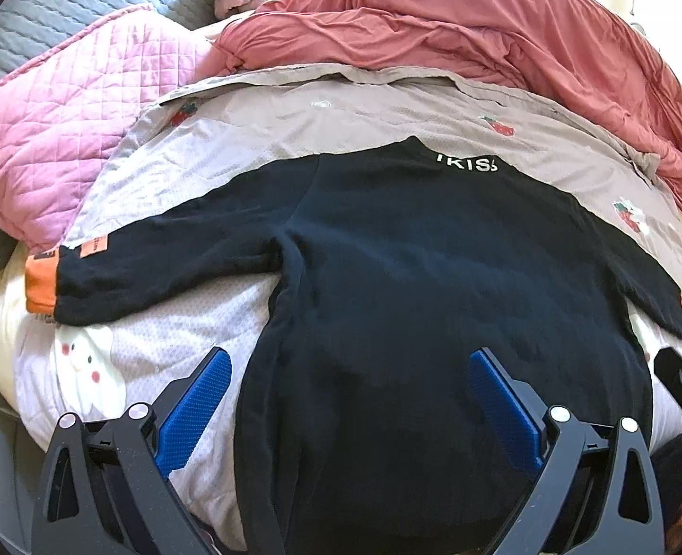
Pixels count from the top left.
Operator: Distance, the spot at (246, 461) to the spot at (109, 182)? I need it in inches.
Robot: 17.0in
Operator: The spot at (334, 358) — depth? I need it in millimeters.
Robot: 195mm
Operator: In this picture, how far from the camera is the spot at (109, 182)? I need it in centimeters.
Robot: 32.7cm
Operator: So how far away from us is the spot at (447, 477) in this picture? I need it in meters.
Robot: 0.156m
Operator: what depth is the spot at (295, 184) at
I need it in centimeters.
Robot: 30.6cm
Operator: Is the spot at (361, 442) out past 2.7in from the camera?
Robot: yes
